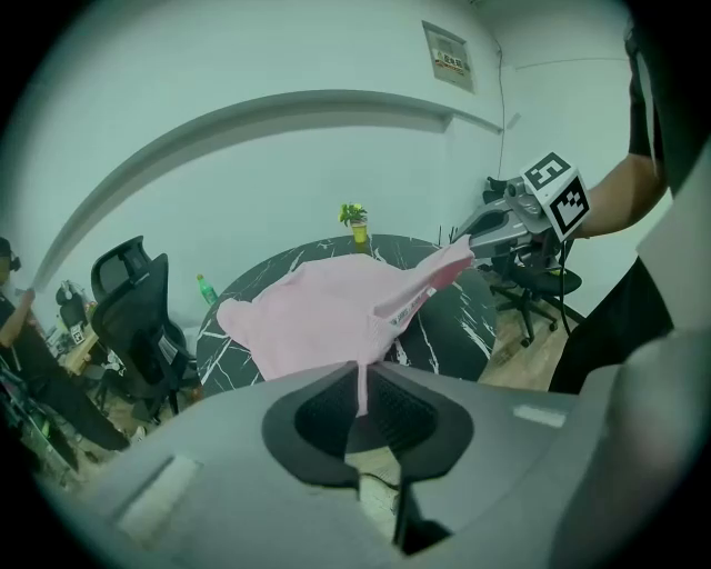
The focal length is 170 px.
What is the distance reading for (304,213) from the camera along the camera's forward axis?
0.949 metres

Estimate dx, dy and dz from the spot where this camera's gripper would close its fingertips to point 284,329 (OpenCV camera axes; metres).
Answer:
(-0.140, 0.035, 0.172)

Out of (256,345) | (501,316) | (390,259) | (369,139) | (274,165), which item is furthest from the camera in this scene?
(501,316)

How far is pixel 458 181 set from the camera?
110.3 centimetres

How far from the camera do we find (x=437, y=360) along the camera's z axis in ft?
0.745

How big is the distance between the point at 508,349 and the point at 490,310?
1000 mm

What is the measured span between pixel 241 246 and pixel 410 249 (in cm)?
96.6

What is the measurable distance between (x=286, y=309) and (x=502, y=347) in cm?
130.3

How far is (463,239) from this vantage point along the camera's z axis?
21.2 centimetres

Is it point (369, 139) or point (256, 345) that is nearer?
point (256, 345)

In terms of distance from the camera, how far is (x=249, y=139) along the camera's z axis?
64.9 cm

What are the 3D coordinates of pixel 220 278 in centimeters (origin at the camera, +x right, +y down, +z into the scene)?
(-91.9, -1.7, 93.5)

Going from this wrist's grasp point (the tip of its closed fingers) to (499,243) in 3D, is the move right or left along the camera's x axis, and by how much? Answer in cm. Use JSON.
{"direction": "right", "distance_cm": 17.7}

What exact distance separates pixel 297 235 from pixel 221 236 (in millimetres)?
473

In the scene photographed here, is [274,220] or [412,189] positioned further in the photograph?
[412,189]

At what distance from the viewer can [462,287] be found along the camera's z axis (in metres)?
0.366

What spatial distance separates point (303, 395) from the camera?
64mm

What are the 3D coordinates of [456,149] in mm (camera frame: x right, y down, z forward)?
(737, -994, 963)

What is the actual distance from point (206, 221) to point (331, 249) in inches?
32.53

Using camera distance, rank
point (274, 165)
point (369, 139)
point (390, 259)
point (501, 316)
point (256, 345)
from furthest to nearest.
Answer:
point (501, 316) > point (369, 139) > point (274, 165) > point (390, 259) > point (256, 345)

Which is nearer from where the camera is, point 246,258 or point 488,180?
point 246,258

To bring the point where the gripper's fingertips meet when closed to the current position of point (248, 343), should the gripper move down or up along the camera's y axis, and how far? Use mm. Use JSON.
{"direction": "down", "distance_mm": 68}

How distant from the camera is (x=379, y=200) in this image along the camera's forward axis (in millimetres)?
1056

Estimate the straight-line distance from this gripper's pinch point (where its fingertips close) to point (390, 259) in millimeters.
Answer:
452

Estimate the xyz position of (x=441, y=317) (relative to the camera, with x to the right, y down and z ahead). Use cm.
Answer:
(16.0, 7.0, 29.9)

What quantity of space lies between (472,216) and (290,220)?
37.65 inches

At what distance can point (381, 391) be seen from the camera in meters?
0.086
